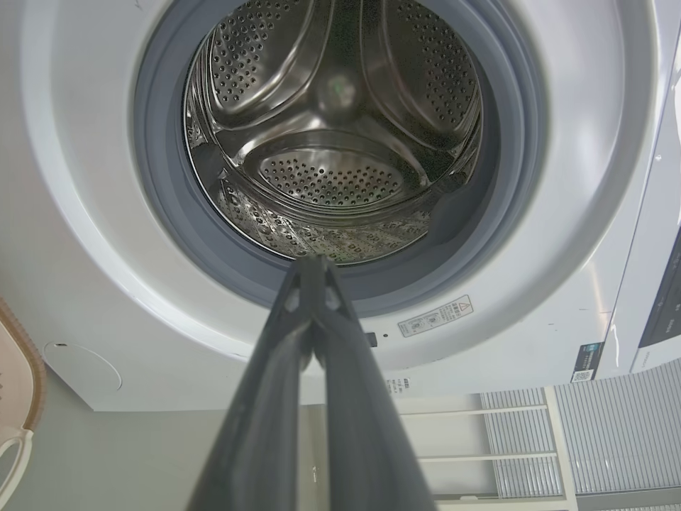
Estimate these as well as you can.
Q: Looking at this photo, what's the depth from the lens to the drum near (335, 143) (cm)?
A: Roughly 67.0 centimeters.
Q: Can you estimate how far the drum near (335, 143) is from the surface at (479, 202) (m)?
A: Roughly 0.404 meters.
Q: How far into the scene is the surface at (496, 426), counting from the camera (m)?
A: Roughly 2.374 meters.
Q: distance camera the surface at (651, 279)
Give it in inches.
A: Roughly 13.2 inches.
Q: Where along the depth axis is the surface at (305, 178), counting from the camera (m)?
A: Roughly 0.718 meters.
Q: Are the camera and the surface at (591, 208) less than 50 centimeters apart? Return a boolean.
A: True
